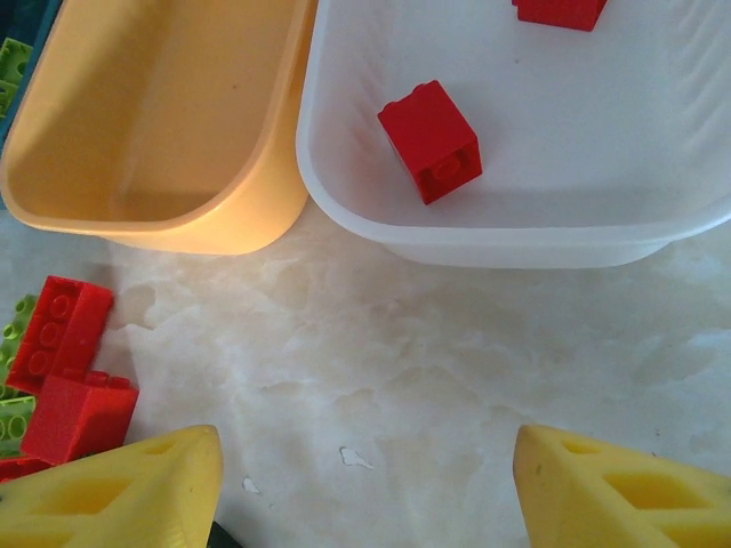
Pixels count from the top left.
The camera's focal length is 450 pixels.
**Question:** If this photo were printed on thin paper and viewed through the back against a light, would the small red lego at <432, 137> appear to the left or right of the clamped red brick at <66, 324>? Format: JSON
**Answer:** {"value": "left"}

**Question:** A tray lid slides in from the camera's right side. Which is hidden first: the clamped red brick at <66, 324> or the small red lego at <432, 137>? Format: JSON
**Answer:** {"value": "the small red lego"}

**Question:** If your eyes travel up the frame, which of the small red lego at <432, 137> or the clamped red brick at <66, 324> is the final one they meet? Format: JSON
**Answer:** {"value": "the small red lego"}

